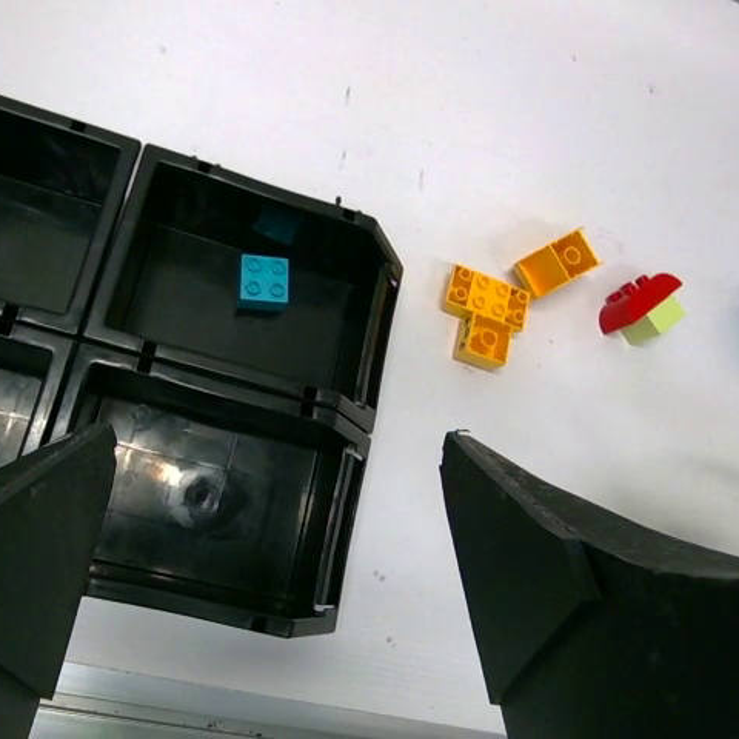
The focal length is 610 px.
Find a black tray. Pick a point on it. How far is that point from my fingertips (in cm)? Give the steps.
Where the fingertips would meet: pixel (274, 442), depth ≈ 14.9 cm
Black tray: pixel (228, 524), depth ≈ 38.3 cm
Ahead = object depth - fingertip depth = 38.3 - 14.9 = 23.4 cm
Right of the fingertips ≈ -3.8 cm
Down from the fingertips ≈ 7.8 cm
Total distance = sqrt(ahead^2 + right^2 + down^2) = sqrt(23.4^2 + (-3.8)^2 + 7.8^2) = 25.0 cm
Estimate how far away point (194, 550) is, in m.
0.375
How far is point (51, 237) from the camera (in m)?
0.394
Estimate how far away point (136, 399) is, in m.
0.377
